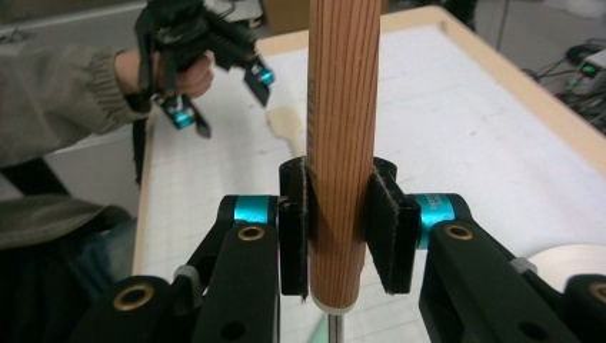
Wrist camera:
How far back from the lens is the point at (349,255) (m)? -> 0.094
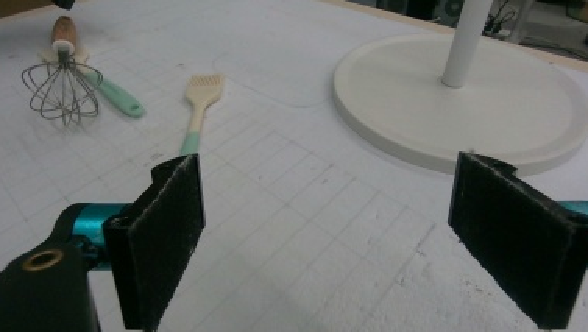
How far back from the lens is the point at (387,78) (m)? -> 0.306
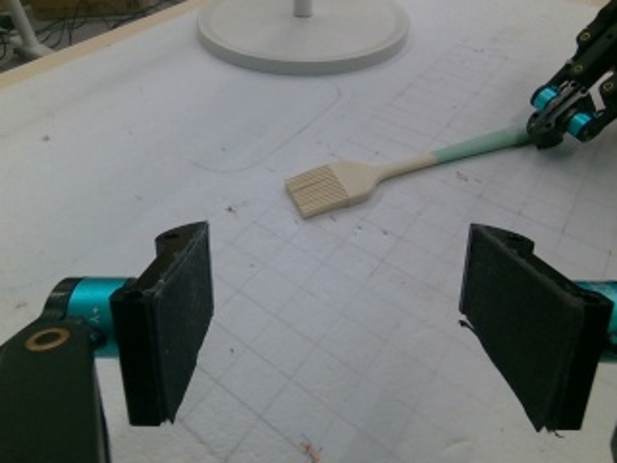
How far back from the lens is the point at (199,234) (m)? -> 0.101
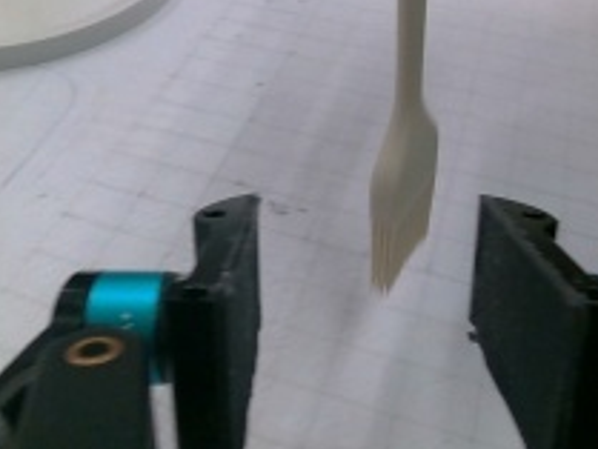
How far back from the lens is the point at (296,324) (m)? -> 0.216
